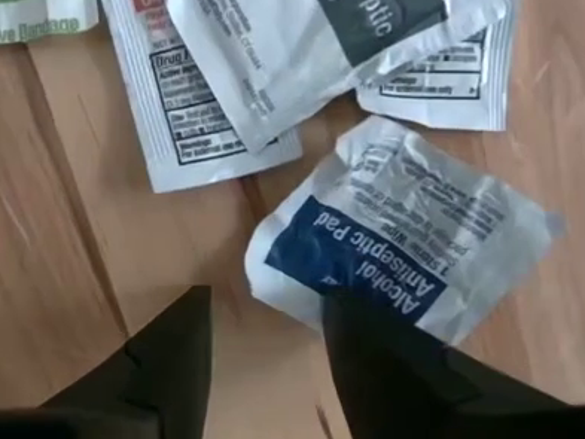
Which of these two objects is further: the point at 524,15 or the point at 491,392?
the point at 524,15

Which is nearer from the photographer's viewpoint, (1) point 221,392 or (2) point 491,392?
(2) point 491,392

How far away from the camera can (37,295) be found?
0.341 feet

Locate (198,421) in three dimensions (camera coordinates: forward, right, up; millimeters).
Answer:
(83, -17, -36)

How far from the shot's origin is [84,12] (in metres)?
0.093

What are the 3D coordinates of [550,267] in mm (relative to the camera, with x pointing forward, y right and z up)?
(118, 58, -11)

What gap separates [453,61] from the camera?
10.5 cm

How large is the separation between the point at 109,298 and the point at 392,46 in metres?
0.081

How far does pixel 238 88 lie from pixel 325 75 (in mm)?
18

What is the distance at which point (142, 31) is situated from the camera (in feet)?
0.316

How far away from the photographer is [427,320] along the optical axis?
109 mm

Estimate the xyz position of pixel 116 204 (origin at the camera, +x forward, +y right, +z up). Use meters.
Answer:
(0.103, -0.039, 0.003)

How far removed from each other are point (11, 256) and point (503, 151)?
0.369 ft

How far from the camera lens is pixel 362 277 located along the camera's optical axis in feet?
0.352

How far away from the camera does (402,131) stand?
10.5 cm

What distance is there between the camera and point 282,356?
114 millimetres

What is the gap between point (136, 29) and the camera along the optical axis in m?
0.096

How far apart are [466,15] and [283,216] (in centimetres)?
5.3

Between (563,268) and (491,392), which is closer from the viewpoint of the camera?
(491,392)

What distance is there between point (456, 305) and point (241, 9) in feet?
0.252

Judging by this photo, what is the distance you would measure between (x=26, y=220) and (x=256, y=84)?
59 millimetres
